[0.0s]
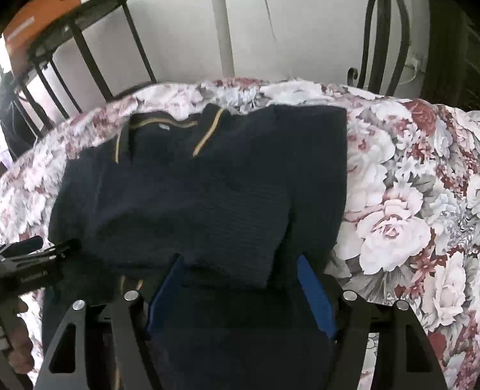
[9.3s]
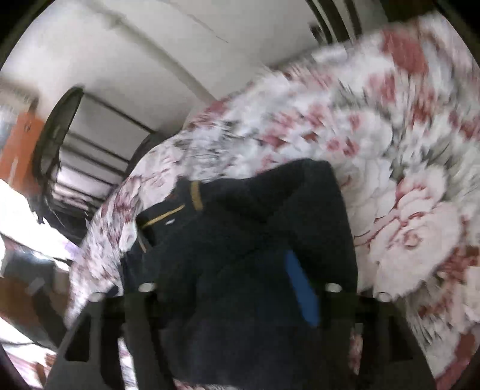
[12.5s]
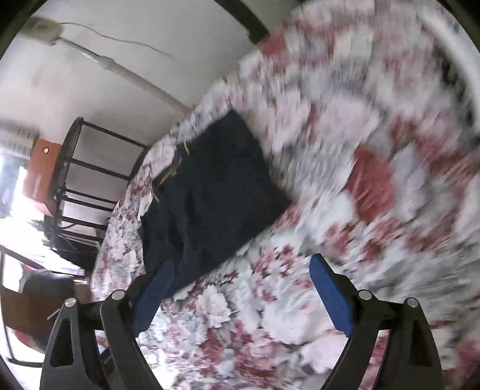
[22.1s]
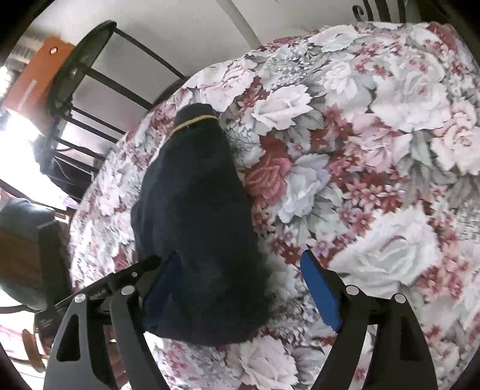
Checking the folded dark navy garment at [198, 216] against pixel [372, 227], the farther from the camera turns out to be the folded dark navy garment at [198, 216].
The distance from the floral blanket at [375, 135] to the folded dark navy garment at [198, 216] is seventeen centimetres.
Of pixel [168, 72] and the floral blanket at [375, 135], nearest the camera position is the floral blanket at [375, 135].
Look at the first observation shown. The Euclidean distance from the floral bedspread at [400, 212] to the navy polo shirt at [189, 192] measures twenty centimetres.
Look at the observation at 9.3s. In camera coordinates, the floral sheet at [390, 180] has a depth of eleven centimetres.
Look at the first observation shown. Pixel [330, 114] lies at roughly fifteen centimetres from the camera.
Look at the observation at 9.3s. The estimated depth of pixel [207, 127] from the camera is twenty-three centimetres.
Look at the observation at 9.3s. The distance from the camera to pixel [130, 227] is thirty centimetres.
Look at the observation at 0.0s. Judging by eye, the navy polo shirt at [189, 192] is seventeen centimetres from the camera.
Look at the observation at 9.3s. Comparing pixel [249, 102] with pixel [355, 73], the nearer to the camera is pixel [355, 73].
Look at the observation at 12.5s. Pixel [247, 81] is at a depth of twenty-seven centimetres.
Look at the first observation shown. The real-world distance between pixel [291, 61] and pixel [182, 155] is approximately fifty-six centimetres.
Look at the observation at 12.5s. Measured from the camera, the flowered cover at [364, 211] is fifteen centimetres away.
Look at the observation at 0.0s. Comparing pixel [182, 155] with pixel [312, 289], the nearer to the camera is pixel [312, 289].
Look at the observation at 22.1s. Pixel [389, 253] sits ten centimetres from the camera.
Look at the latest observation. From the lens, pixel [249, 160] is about nineteen centimetres away.
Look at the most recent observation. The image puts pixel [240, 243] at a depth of sixteen centimetres.
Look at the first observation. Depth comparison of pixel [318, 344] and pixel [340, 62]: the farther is pixel [340, 62].
